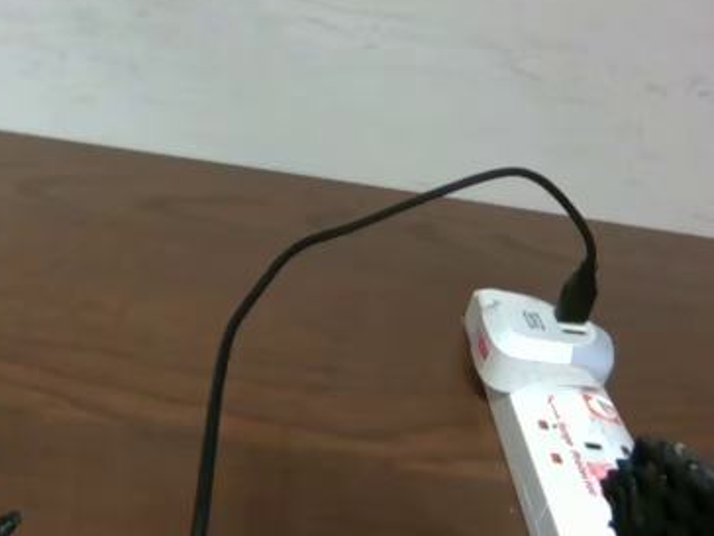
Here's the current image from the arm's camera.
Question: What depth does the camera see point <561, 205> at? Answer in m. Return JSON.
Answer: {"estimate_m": 0.566}

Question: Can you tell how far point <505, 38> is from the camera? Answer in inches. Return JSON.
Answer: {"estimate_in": 21.9}

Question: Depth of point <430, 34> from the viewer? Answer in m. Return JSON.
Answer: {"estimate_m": 0.550}

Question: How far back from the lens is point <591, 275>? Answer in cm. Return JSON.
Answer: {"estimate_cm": 33.4}

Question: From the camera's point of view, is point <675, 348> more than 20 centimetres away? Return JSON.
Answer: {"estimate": true}

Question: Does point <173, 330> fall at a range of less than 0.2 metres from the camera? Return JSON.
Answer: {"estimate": false}

